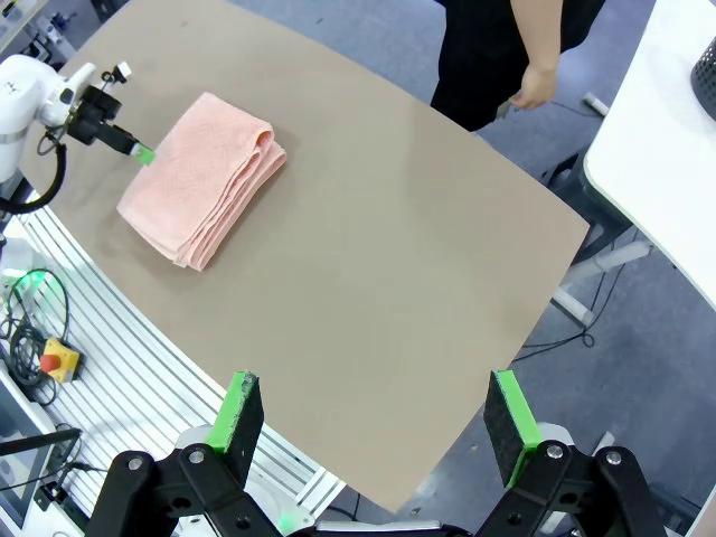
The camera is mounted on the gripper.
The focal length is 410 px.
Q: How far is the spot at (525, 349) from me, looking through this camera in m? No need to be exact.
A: 1.53
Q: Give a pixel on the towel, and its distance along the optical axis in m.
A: (203, 180), 0.60 m
